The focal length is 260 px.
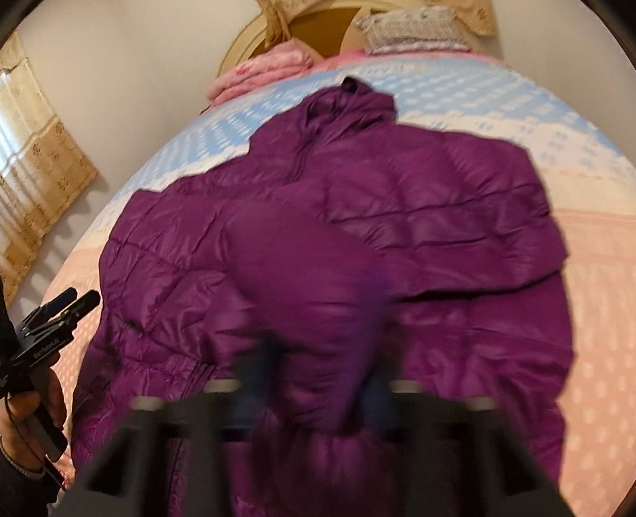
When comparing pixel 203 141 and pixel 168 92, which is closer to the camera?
pixel 203 141

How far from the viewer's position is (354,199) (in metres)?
0.198

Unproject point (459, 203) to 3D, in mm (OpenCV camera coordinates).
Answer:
(103, -41, 164)

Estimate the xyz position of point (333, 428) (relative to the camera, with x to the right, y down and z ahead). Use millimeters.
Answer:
(8, 74, 95)

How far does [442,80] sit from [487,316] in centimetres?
61.0

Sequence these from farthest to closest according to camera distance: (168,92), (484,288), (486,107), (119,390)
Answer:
(168,92) → (486,107) → (119,390) → (484,288)

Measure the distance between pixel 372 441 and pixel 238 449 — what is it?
0.221 ft

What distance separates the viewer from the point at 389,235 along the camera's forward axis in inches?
6.57

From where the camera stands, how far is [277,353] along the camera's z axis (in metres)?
0.109

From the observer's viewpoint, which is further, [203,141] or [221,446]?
[203,141]

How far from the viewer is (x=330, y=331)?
0.097m

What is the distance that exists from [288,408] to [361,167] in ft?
0.662

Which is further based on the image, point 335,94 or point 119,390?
point 335,94

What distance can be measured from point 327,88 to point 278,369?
447mm

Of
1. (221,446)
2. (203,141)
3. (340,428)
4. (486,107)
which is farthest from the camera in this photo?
(203,141)

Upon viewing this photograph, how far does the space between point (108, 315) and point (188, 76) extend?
2.116 metres

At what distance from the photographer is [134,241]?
0.692 feet

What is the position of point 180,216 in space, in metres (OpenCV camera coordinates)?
(-0.126, -0.041, 0.211)

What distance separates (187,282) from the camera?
17.4 centimetres

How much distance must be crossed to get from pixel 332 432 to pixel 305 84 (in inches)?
36.27

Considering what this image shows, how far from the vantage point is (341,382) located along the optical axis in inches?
3.70

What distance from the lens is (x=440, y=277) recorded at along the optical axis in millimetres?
133

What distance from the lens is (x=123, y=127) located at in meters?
1.306
